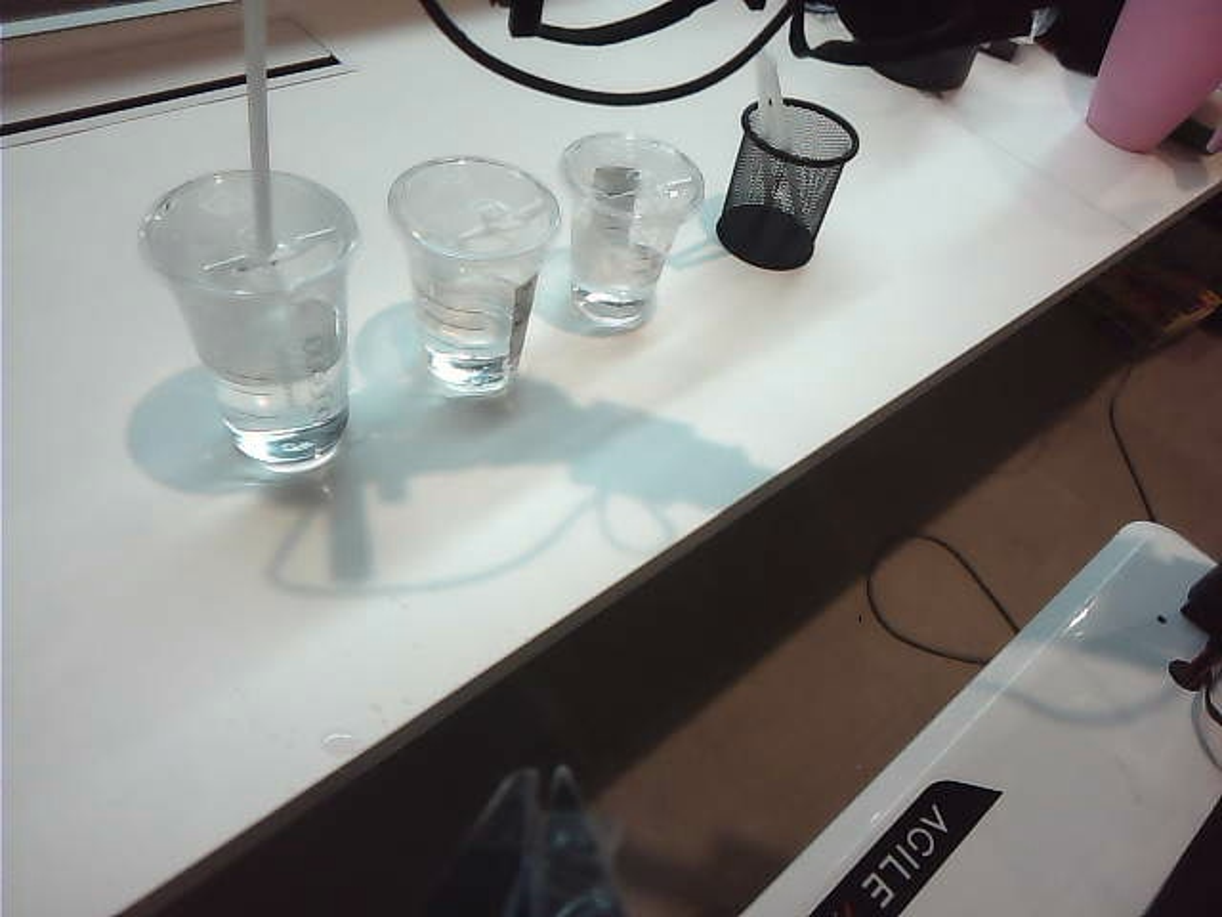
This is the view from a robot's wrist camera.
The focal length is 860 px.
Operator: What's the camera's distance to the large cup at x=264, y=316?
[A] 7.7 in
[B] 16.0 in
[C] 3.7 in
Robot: B
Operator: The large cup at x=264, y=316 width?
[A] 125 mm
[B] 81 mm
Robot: B
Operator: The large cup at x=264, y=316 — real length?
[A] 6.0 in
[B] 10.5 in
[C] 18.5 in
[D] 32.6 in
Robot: A
